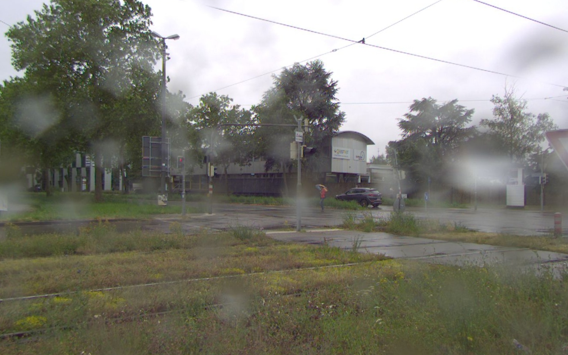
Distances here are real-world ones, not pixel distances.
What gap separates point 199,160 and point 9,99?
36338 millimetres

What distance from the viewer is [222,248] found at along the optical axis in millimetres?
9423

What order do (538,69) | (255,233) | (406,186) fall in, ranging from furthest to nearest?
(406,186) → (255,233) → (538,69)

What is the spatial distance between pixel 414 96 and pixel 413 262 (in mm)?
77314

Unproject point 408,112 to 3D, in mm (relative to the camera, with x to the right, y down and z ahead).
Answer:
(21789, -11051, 77670)

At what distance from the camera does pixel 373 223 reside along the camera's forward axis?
51.5ft

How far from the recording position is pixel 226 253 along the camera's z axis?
8.47 meters

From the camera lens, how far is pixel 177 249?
350 inches

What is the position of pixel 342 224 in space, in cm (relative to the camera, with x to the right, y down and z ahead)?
(210, 164, 1573)

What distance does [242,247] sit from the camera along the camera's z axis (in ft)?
31.5

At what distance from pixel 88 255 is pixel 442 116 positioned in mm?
76836

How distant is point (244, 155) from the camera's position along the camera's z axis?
57265mm

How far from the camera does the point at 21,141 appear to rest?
107 ft

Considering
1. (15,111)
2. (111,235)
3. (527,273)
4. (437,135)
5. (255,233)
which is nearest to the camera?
(527,273)

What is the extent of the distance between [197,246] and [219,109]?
50.9 m

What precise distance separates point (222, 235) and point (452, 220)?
30.2ft

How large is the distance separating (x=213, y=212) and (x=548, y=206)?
49.8 feet

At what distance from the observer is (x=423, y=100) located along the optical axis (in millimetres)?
79469

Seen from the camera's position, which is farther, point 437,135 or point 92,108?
point 437,135

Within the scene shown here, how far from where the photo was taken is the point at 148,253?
8363 mm

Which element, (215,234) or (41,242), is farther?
(215,234)

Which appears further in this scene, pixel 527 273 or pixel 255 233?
pixel 255 233

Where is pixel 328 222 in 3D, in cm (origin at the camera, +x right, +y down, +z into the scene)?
(164, 163, 1619)
